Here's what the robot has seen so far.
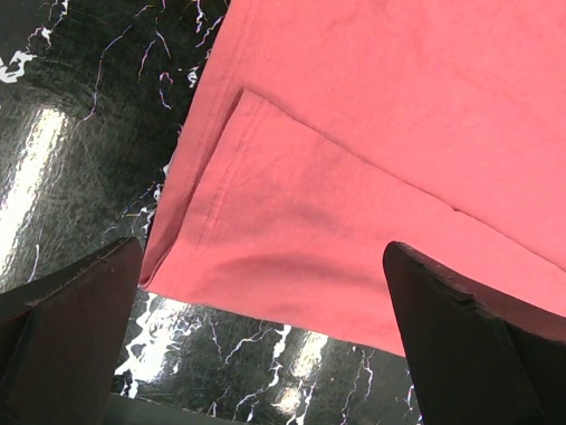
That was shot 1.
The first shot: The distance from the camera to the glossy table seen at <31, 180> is 25.5 centimeters.
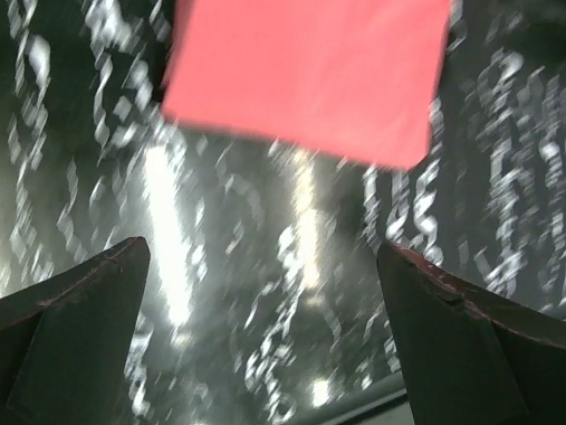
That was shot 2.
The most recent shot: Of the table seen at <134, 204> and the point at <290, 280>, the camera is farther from the point at <290, 280>.
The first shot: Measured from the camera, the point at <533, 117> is 37.8 centimeters away.
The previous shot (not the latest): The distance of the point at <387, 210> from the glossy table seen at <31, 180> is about 24.9 centimeters.
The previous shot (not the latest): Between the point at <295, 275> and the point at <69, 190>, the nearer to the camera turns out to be the point at <69, 190>.
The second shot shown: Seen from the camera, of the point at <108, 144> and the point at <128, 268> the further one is the point at <108, 144>.
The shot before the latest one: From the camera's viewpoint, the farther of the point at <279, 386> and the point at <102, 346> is the point at <279, 386>.
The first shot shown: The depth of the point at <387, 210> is 34.2 centimeters.
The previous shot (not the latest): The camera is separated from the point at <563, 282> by 41.5 centimeters.
